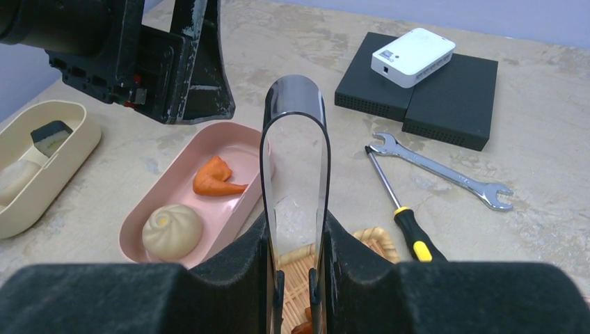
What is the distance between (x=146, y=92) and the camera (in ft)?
0.581

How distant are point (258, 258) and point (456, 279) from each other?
0.065 m

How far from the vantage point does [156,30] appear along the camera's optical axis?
16.8cm

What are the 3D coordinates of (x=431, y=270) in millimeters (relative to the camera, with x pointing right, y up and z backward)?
(15, -11, -34)

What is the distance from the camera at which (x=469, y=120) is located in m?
0.370

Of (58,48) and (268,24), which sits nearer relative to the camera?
(58,48)

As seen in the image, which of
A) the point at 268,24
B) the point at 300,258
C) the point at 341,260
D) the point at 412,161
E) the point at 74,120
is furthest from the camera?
the point at 268,24

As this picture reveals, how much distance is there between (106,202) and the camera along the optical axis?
36.7cm

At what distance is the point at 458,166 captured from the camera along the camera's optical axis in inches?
14.28

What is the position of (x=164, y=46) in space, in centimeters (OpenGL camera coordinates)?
(-7.6, 7.0, -16.8)

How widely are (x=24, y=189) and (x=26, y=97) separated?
0.272 meters

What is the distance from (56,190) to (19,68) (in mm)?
270

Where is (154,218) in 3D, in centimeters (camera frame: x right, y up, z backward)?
(-14.7, -4.8, -30.2)

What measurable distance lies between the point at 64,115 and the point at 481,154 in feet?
1.833

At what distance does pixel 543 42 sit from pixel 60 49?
63.9 cm

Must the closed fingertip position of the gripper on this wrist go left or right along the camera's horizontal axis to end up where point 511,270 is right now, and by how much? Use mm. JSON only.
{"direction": "right", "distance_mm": 26}

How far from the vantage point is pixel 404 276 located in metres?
0.037

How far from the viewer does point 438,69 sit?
0.428m

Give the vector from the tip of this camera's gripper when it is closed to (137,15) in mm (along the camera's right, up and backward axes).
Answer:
(-84, 108, -10)

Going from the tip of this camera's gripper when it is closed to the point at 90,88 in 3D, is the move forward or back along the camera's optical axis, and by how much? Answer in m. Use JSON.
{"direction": "forward", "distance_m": 0.032}

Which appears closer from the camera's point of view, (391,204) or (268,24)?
(391,204)

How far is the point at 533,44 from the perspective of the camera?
48.8 centimetres

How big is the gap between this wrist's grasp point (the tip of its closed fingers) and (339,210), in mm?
197

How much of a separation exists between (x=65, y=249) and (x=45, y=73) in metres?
0.360

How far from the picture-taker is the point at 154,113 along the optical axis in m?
0.176

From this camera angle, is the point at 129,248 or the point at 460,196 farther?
the point at 460,196

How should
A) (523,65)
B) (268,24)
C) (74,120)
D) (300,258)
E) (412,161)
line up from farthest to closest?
(268,24)
(523,65)
(74,120)
(412,161)
(300,258)
